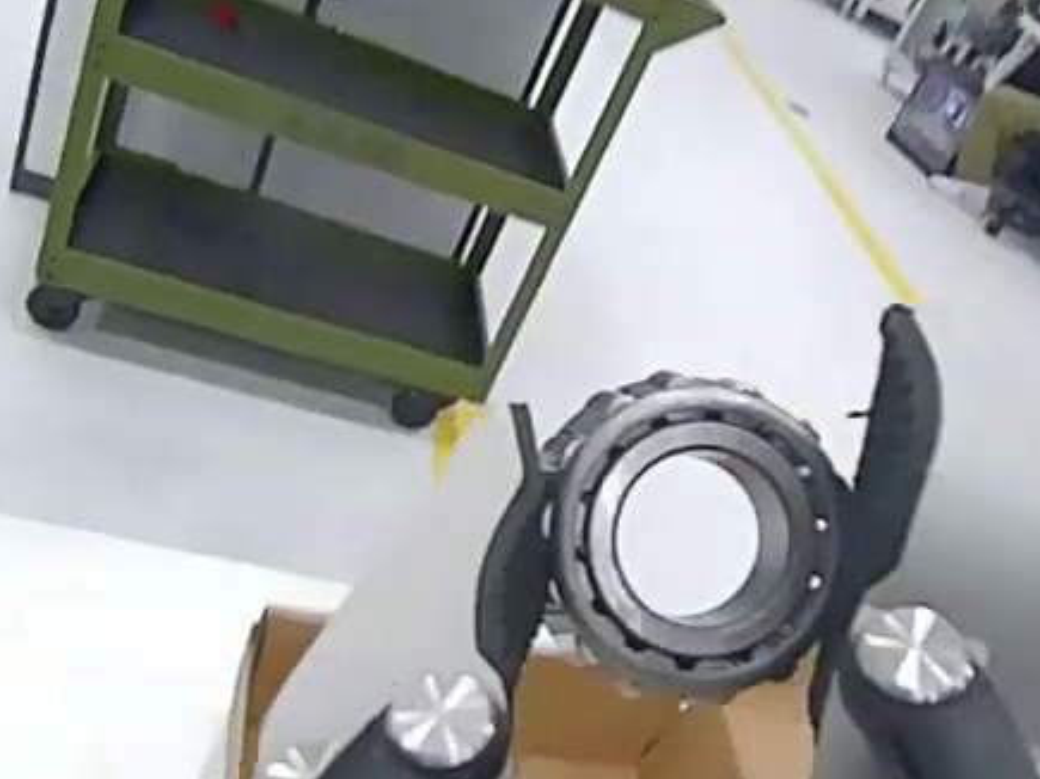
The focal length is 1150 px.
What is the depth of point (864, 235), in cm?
323.7
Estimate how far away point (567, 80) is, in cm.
169.1
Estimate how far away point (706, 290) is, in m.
2.509
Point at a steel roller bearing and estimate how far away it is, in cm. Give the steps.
Pixel: (737, 643)
Opposite edges: (669, 694), (706, 380)
Span in pixels = √((706 − 669)² + (694 − 380)²) = 316 px
Real span ≈ 3.3 cm
Depth = focal length × real span / span in pixels = 1150 × 3.3 / 316 = 12.0 cm
